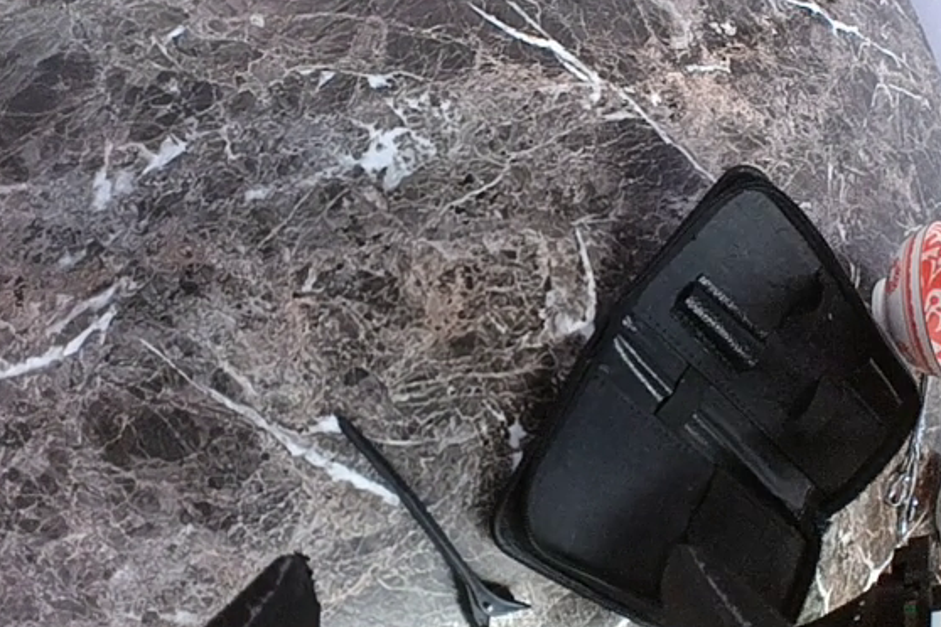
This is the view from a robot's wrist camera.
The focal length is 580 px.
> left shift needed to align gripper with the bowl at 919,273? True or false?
false
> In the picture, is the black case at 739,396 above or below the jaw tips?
above
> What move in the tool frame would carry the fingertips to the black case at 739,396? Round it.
right by 5 in, down by 3 in, forward by 6 in
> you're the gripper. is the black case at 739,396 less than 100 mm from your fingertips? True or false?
false
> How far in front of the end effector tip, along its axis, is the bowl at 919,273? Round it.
8 in
